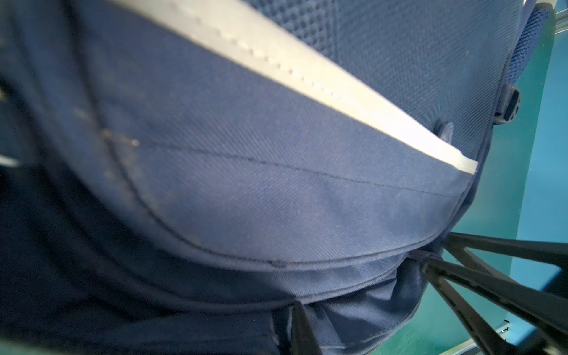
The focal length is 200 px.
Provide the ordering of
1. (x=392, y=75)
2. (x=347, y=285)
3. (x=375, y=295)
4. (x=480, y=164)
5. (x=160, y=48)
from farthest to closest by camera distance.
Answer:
(x=480, y=164) > (x=375, y=295) > (x=347, y=285) > (x=392, y=75) > (x=160, y=48)

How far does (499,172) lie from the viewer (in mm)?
347

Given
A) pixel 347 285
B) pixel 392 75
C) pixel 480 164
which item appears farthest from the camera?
pixel 480 164

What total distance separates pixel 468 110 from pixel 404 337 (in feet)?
0.907

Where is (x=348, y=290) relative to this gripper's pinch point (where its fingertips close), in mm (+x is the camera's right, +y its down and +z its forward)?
(40, 10, 24)

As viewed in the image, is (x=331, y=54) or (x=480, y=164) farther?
(x=480, y=164)

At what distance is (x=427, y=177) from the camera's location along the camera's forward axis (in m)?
0.120

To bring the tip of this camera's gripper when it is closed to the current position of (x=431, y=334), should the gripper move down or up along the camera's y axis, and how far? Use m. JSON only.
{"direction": "down", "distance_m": 0.161}

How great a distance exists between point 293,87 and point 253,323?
9.0 centimetres

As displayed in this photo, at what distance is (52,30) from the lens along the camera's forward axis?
0.041 meters

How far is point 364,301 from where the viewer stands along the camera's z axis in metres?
0.135

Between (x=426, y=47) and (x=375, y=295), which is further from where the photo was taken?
(x=375, y=295)

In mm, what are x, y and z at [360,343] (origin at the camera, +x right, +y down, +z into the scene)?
(49, 94, 124)

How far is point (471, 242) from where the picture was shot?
0.162m

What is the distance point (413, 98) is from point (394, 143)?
0.068ft

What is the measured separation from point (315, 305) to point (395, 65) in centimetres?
12.3

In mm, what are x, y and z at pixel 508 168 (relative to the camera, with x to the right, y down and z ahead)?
(418, -27, 365)

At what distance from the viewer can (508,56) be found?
0.451 feet

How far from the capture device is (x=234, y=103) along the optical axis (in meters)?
0.050

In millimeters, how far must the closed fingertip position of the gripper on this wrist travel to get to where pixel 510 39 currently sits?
206

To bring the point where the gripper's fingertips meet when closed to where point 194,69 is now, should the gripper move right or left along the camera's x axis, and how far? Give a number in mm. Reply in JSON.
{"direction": "left", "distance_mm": 20}

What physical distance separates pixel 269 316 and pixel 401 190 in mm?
89

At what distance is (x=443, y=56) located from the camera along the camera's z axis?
0.299 feet

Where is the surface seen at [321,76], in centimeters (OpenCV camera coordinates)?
(1.2, -2.9, 5.8)

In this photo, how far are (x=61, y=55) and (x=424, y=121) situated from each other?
0.135 m

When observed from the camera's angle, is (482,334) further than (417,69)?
Yes

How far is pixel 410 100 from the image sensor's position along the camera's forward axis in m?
0.089
